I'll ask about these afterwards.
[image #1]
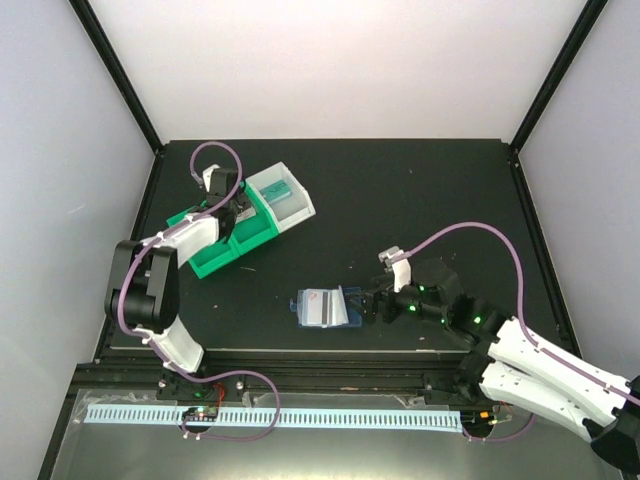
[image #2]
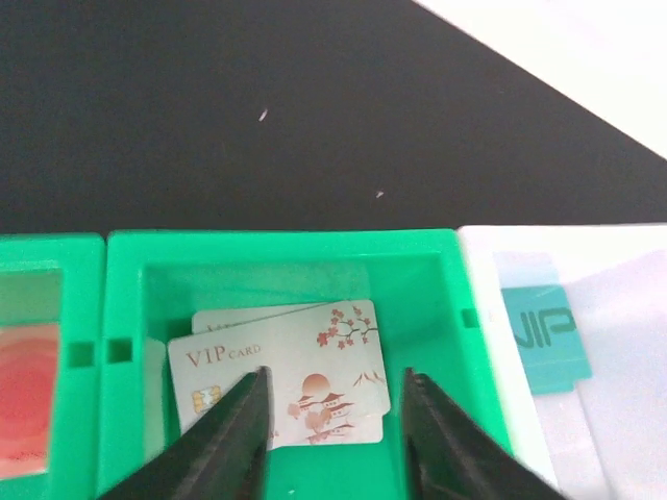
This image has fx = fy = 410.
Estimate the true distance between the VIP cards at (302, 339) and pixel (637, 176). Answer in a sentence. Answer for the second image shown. The direct distance between the VIP cards at (302, 339) and pixel (637, 176) works out to 323 millimeters.
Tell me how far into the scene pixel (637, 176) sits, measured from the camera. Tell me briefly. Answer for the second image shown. The z-distance from the camera to pixel (637, 176) is 338 millimeters.
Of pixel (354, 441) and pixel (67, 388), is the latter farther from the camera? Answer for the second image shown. Nope
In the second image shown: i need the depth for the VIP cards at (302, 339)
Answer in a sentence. The picture puts the VIP cards at (302, 339) at a depth of 192 millimeters.
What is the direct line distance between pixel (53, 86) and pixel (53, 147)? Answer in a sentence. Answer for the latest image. Pixel (53, 147) lies at a distance from pixel (53, 86) of about 43 millimeters.
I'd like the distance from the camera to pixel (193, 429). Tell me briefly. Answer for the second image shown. By my estimate, pixel (193, 429) is 65 millimeters from the camera.
